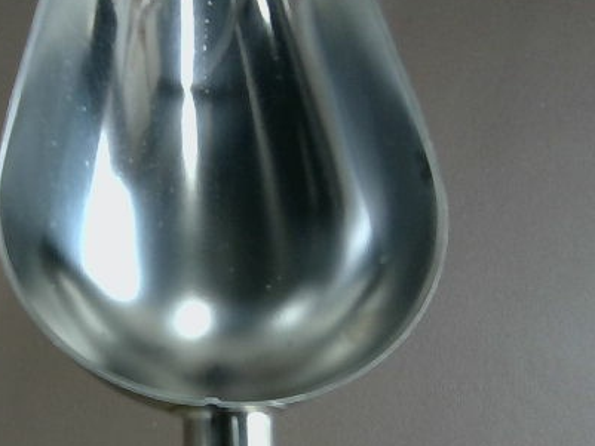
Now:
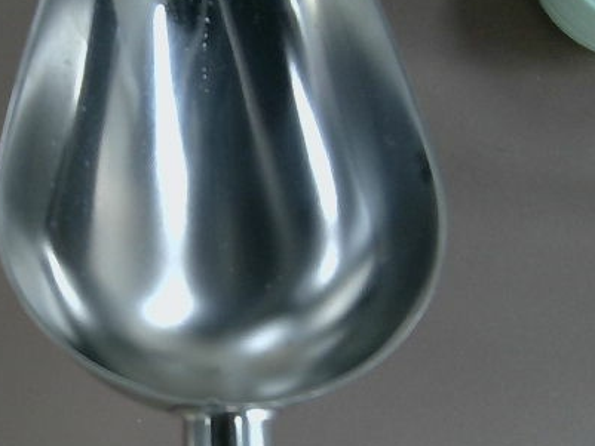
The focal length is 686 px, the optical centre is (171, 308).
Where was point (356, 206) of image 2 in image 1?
moved
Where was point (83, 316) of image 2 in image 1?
moved
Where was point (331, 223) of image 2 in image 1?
moved
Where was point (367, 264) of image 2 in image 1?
moved
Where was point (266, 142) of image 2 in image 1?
moved
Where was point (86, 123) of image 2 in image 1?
moved
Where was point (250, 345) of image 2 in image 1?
moved
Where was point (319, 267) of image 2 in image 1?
moved
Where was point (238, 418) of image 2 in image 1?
moved
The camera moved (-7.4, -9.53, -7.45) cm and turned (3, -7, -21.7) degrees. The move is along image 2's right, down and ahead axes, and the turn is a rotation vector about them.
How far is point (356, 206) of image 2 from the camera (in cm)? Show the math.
In image 1: it moved, so can't triangulate
Depth by eye ≈ 15.2 cm
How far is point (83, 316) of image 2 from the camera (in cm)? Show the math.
In image 1: it moved, so can't triangulate
Depth by eye ≈ 14.2 cm
